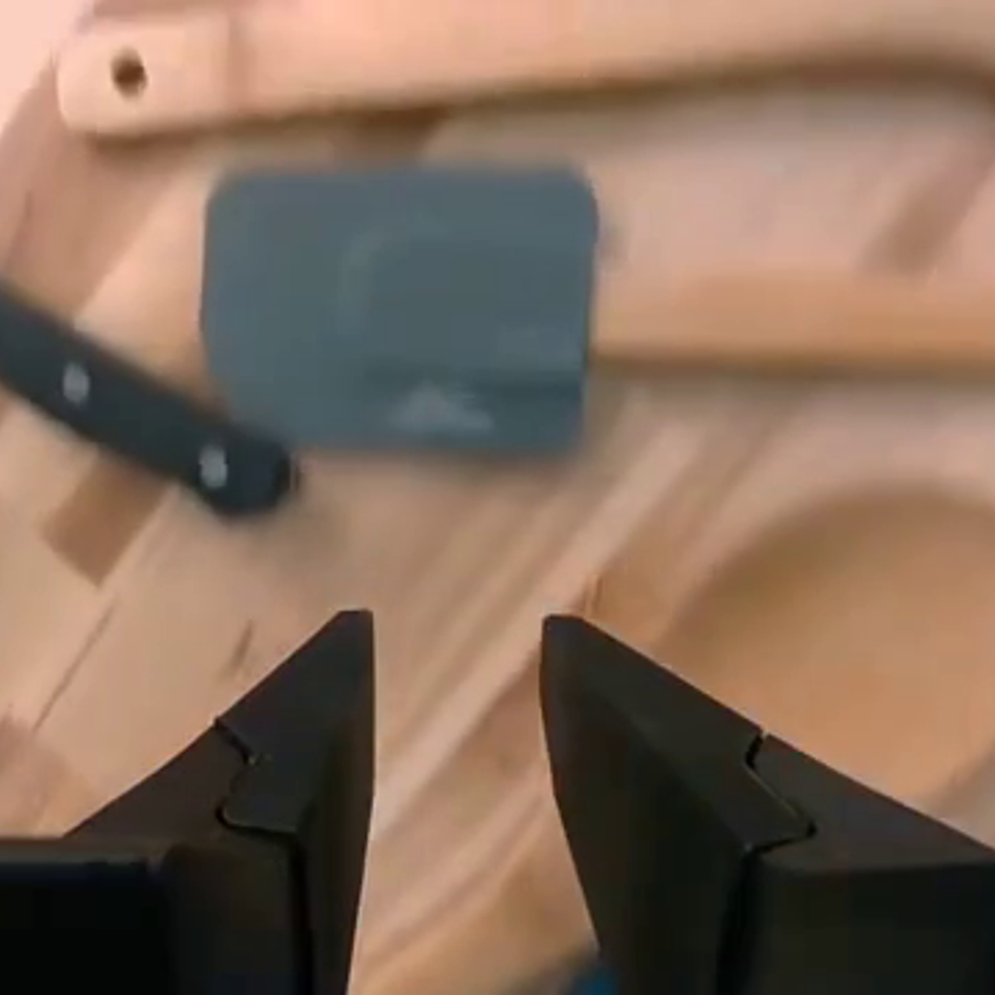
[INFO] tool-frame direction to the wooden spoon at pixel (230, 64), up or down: up
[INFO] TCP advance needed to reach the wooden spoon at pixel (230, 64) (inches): 5
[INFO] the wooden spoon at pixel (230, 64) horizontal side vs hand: left
